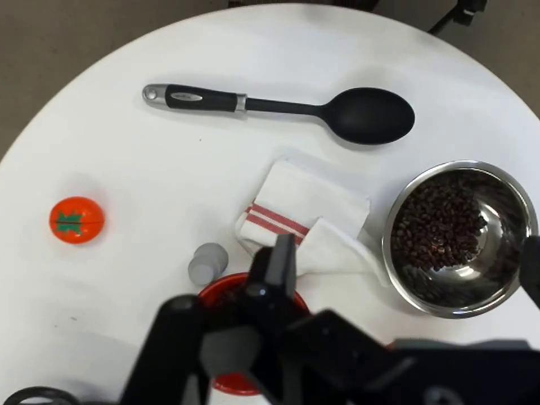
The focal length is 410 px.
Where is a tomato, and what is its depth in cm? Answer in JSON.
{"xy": [77, 220], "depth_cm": 51.6}
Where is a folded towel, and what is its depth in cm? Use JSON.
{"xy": [318, 191], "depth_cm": 53.5}
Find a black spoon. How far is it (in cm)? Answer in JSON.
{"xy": [369, 115], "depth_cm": 52.6}
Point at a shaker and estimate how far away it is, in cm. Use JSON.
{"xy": [207, 262], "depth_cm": 50.8}
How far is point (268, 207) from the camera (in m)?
0.536
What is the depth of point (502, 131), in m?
0.570
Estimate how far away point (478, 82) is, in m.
0.560
